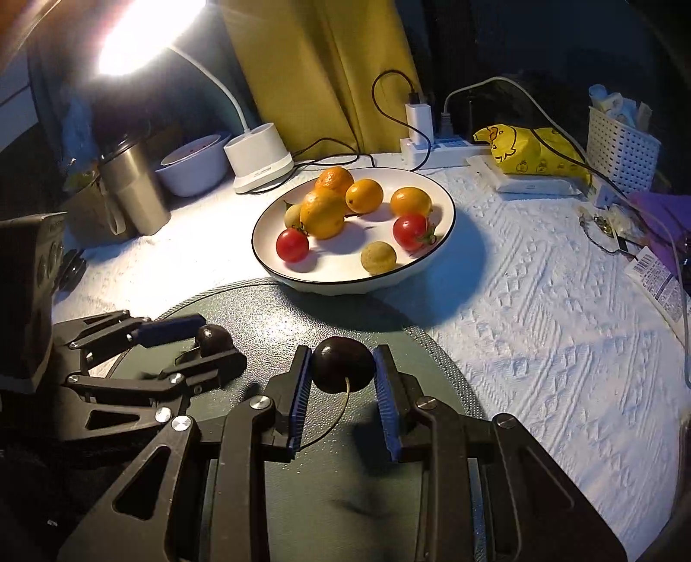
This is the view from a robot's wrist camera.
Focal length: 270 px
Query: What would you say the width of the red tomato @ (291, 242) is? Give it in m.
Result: 0.027 m
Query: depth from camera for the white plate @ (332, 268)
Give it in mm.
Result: 210 mm
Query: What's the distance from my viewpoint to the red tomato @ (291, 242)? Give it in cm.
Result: 20.9 cm
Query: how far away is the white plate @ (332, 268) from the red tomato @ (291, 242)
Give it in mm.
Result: 39 mm
